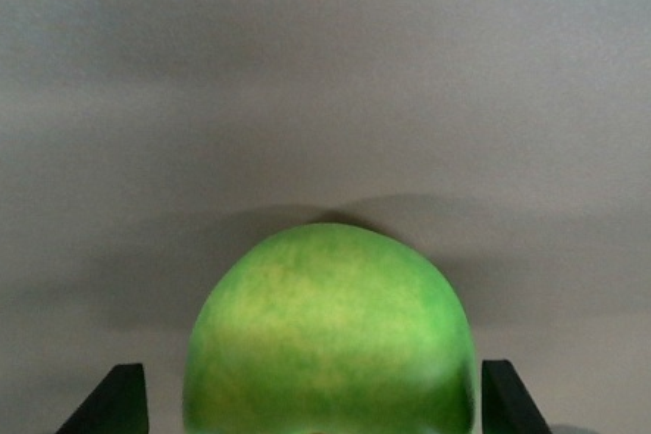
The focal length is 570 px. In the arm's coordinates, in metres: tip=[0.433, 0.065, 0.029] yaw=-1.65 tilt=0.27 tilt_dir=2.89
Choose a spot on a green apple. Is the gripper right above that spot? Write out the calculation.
Green apple: pixel (334, 377)
Where the gripper would land: (314, 372)
Gap right in the picture ≈ 0.009 m
Gap up in the picture ≈ 0.026 m
Picture right, in the arm's axes = (cos(yaw), sin(yaw)) = (cos(-1.65), sin(-1.65)) = (-0.079, -0.997)
Picture up, in the arm's axes = (-sin(yaw), cos(yaw)) = (0.997, -0.079)
Move = gap right · picture right + gap up · picture up = 0.009 · (-0.079, -0.997) + 0.026 · (0.997, -0.079) = (0.025, -0.011) m
Goal = tip + move = (0.433, 0.065) + (0.025, -0.011) = (0.458, 0.054) m
Distance to move = √(0.025² + (-0.011)²) = 0.027 m
Lined up (within 0.02 m)? 0.027 ≥ 0.02, so no
